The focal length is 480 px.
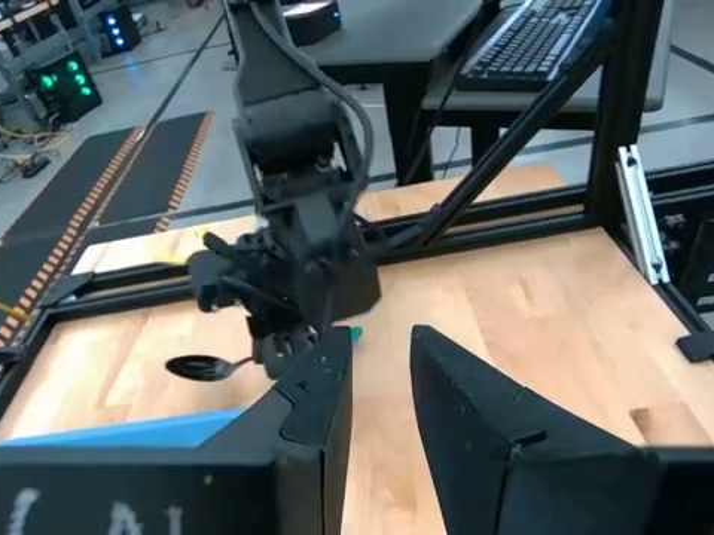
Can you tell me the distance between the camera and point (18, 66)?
13.470 ft

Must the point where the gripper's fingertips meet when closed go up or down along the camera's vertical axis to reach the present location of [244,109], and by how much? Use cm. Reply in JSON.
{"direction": "up", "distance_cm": 13.0}

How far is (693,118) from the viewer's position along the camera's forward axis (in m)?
2.71

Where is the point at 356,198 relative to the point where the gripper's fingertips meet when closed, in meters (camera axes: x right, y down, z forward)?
(-0.007, -0.068, 0.228)

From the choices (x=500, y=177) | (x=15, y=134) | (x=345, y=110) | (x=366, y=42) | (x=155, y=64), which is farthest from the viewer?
(x=155, y=64)

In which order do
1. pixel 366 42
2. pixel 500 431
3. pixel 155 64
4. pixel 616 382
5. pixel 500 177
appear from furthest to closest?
pixel 155 64
pixel 366 42
pixel 500 177
pixel 616 382
pixel 500 431

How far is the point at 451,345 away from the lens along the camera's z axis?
0.10 meters

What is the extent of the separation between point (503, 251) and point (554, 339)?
146 millimetres

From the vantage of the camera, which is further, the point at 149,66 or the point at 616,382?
the point at 149,66

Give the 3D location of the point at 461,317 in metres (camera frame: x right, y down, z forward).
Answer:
(0.112, 0.054, 0.523)

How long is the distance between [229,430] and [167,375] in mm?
517

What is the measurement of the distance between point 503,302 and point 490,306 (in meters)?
0.01

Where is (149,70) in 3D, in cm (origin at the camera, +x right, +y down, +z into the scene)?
(-226.5, -215.0, 516.3)

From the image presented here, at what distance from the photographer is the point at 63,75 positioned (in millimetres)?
4286

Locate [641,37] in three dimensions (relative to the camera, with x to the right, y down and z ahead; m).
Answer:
(0.265, -0.214, 0.457)

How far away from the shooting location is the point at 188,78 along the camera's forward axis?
4677mm

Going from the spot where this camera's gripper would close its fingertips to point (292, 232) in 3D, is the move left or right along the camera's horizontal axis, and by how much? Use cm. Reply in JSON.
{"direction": "left", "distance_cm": 5.2}

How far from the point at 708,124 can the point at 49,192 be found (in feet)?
13.10

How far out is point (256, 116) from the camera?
1.073 feet

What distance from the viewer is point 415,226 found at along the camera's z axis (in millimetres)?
600

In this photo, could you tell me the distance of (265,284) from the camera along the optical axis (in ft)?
1.28

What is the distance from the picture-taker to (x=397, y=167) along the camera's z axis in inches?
36.45

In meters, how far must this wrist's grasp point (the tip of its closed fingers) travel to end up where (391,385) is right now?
0.37

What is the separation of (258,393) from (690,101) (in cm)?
330.4

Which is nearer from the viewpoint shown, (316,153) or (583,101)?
(316,153)

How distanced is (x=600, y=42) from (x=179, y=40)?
6321 mm

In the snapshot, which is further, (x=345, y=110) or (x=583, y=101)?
(x=583, y=101)
